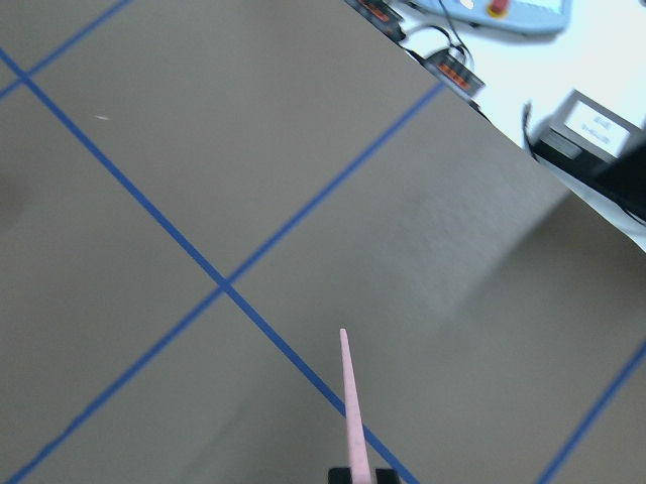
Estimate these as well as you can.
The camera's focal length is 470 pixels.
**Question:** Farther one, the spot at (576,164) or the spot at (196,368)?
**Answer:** spot at (576,164)

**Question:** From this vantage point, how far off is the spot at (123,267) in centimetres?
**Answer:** 53.7

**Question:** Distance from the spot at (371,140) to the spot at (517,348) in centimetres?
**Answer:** 29.8

